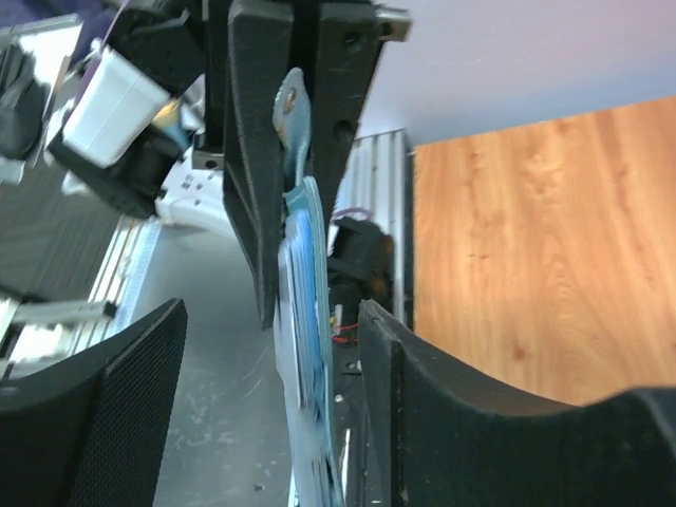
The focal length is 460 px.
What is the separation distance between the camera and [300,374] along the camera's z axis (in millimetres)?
148

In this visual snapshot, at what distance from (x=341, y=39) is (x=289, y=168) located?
0.164 feet

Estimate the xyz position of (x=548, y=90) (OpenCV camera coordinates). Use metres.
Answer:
(0.298, -0.233, 0.678)

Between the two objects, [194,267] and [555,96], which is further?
[194,267]

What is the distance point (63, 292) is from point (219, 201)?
6.920 feet

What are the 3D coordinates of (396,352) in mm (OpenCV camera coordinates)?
(12, 21, 99)

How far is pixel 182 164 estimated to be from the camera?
0.482 metres

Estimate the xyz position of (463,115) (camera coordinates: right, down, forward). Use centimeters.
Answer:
(19.2, -21.5, 72.9)

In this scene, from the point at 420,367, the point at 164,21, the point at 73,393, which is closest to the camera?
the point at 73,393

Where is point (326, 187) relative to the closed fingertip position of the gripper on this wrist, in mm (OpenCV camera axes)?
(17, -45, 37)

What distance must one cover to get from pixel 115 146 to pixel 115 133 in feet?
0.072

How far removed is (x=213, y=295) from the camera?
0.714 meters

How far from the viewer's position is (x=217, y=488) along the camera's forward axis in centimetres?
54.6

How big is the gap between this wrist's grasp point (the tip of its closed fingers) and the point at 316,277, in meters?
0.018

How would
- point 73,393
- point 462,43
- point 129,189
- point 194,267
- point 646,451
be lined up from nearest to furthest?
point 646,451, point 73,393, point 129,189, point 462,43, point 194,267

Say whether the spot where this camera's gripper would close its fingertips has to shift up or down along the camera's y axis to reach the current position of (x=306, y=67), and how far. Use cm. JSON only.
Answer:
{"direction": "up", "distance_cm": 8.8}

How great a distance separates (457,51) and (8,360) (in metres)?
0.907

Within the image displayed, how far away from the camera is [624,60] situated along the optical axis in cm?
63.2

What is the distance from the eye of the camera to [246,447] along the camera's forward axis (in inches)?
22.07

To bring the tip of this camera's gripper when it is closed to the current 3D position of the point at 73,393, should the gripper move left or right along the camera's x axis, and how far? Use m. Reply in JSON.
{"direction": "left", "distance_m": 0.021}

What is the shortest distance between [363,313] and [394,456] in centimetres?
4.6

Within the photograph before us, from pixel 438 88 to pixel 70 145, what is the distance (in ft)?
1.679

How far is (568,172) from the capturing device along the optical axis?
0.624 metres

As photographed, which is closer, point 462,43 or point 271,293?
point 271,293

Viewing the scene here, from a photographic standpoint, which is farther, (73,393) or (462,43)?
(462,43)

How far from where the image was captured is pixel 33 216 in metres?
2.674

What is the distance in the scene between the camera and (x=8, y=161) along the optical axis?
46.1cm
